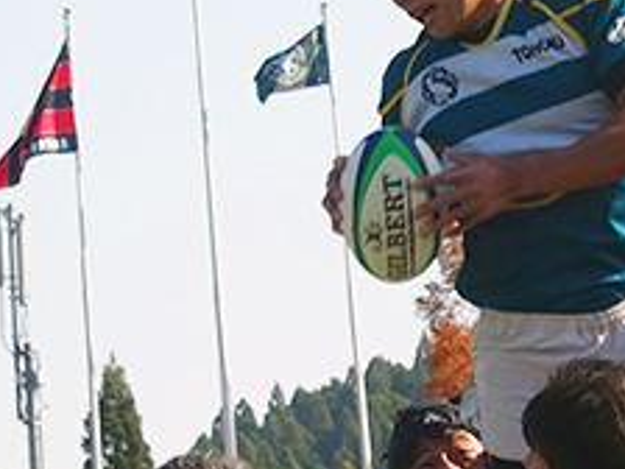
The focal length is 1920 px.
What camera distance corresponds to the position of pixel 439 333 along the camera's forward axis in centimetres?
2949

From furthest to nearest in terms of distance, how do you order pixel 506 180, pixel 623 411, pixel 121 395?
pixel 121 395 > pixel 506 180 > pixel 623 411

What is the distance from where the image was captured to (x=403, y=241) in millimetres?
5094

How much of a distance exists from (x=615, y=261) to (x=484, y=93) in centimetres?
57

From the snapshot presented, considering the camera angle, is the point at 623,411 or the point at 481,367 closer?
the point at 623,411

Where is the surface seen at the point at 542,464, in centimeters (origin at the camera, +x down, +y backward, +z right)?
(52, -428, 52)

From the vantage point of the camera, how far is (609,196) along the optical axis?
508 cm

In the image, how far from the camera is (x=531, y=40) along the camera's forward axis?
5.12 metres

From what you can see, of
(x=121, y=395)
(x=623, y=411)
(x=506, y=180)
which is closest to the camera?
(x=623, y=411)

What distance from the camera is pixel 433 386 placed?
2651cm

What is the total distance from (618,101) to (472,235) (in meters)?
0.56

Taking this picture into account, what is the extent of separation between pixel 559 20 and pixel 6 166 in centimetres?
2944

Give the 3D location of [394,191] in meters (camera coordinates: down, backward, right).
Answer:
(-0.11, -5.08, 0.22)

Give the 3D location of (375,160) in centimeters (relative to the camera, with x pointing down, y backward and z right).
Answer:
(-20, -516, 17)

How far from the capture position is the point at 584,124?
5.09 meters

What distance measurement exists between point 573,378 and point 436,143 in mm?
1192

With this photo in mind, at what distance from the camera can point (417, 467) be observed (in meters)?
6.01

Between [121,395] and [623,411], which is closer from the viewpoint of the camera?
[623,411]

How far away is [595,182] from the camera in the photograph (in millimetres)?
4906

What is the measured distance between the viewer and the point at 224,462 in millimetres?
4208

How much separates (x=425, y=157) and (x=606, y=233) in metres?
0.52

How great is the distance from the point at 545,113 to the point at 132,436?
2865 inches

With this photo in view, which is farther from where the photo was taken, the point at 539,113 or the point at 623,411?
the point at 539,113
